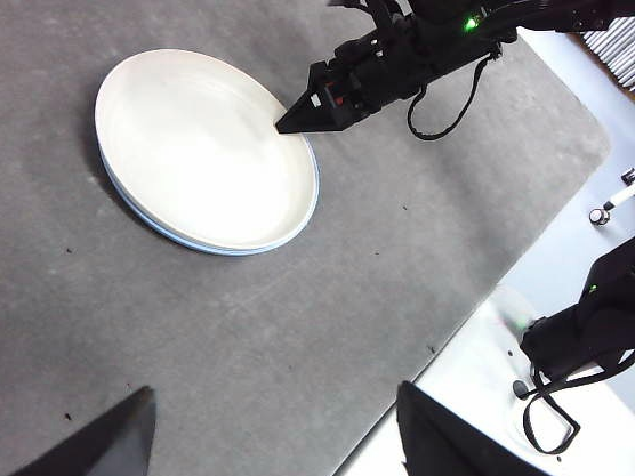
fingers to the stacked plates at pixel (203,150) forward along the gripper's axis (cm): 38.5
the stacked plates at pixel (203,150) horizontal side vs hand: left
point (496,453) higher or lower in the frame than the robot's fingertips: lower
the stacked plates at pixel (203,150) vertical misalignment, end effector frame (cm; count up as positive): 1.1
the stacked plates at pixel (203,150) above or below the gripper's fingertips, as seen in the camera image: above
